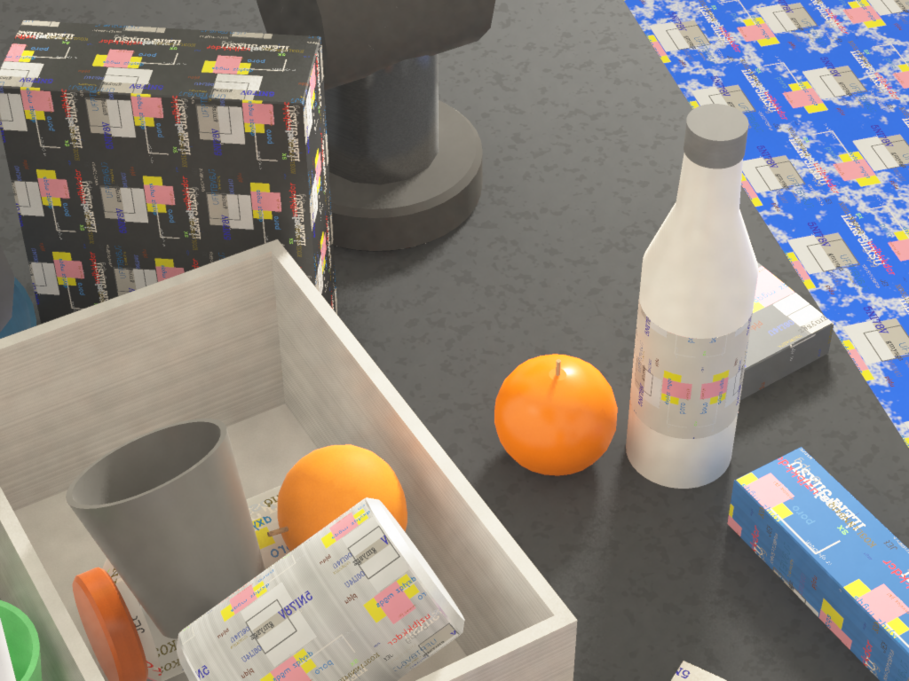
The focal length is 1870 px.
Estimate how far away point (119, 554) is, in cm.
84.1
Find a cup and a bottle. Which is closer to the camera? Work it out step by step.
Cup: at (174, 522), depth ~ 82.9 cm
Bottle: at (694, 313), depth ~ 95.1 cm
Comparison: 82.9 < 95.1
Closer to the camera: cup
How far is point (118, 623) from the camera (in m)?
0.90
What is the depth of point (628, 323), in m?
1.14
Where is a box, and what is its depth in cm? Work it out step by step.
Position in the image: (162, 155)
Endpoints: (9, 173), (328, 162)
Size in pixels = sqrt((328 - 9)**2 + (173 - 162)**2) = 319 px
True size ~ 17.3 cm
Depth = focal length * true size / size in pixels = 1870 * 17.3 / 319 = 101.4 cm
